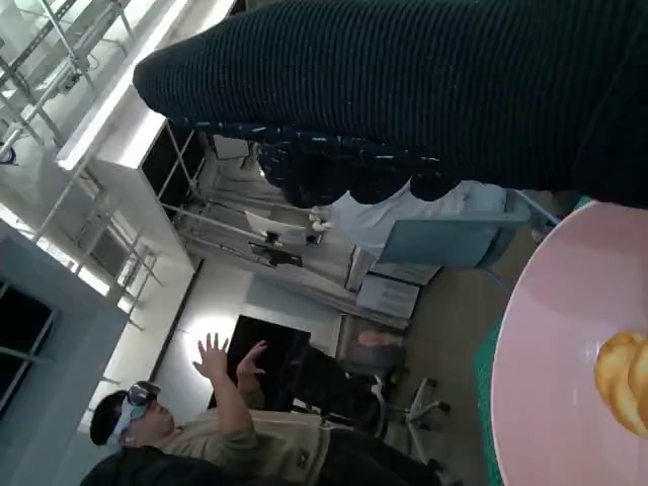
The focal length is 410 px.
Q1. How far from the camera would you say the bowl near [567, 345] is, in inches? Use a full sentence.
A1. In camera coordinates, the bowl near [567, 345] has a depth of 11.6 in.

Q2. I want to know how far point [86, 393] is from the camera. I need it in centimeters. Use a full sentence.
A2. The distance between the lens and point [86, 393] is 318.4 cm.

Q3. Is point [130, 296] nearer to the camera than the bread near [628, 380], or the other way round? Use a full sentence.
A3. Depth-wise, of the bread near [628, 380] and point [130, 296], the nearer is the bread near [628, 380].

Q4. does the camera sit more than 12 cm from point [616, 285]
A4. yes

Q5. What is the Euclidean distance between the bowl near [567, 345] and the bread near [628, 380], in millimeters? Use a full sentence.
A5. The distance from the bowl near [567, 345] to the bread near [628, 380] is 73 mm.

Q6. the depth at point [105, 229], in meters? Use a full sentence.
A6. Point [105, 229] is at a depth of 3.397 m.

